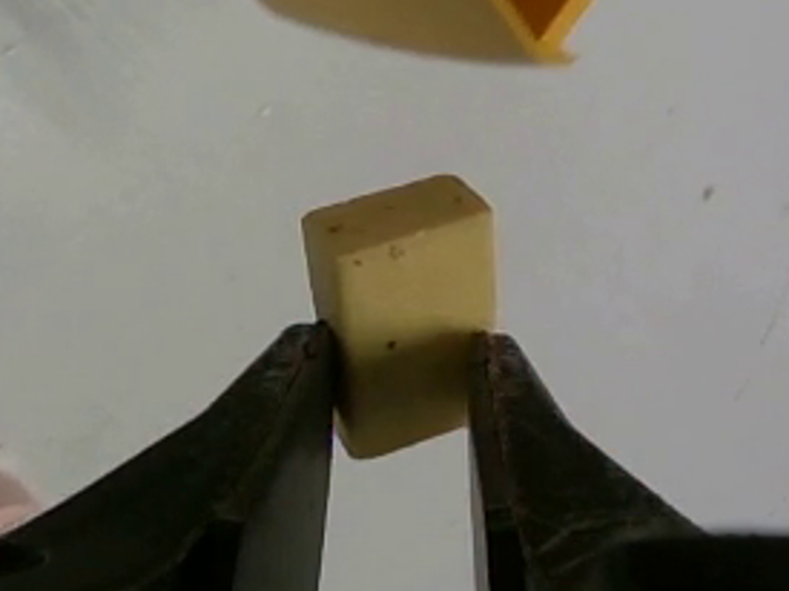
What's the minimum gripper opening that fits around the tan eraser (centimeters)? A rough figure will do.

Roughly 2 centimetres.

